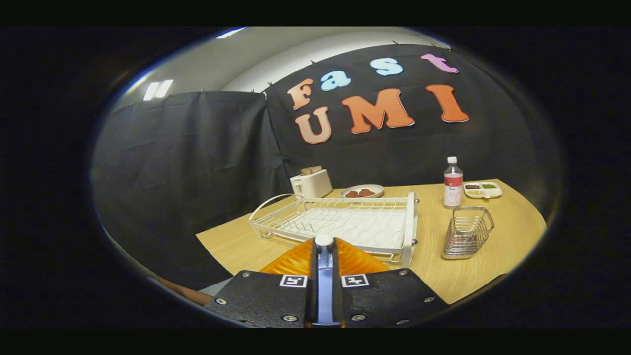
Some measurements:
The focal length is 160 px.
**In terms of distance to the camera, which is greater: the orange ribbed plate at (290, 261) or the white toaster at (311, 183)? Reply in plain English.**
It's the white toaster.

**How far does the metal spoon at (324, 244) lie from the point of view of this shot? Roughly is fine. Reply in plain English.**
It's roughly 12cm from the lens.

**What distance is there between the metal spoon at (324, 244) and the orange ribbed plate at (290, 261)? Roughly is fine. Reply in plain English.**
That's roughly 3cm.

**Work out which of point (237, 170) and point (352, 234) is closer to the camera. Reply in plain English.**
Pretty sure it's point (352, 234).

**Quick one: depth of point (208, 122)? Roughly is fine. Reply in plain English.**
The depth is 86cm.

